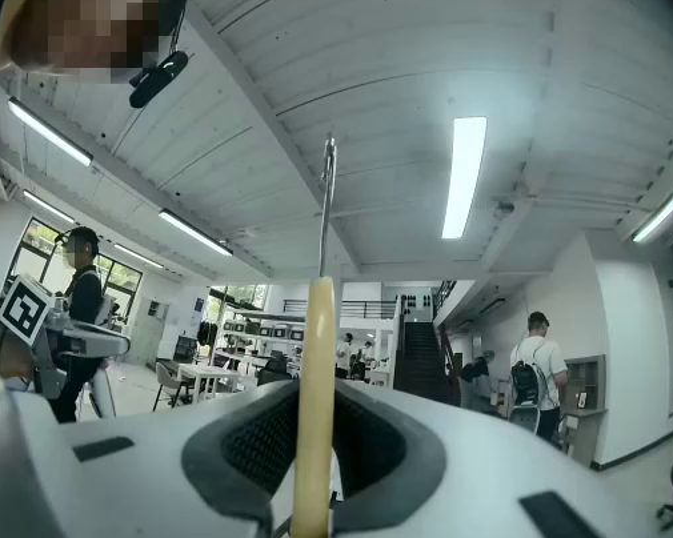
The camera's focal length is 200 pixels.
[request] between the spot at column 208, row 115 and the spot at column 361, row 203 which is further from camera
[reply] the spot at column 361, row 203
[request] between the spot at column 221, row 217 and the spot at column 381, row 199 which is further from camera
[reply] the spot at column 221, row 217
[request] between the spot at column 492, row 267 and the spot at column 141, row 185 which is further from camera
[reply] the spot at column 492, row 267
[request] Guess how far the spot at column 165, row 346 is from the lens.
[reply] 13.8 feet
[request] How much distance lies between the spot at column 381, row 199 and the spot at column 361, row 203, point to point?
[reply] 0.7 feet
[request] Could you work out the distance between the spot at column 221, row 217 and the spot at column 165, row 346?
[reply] 15.1 feet
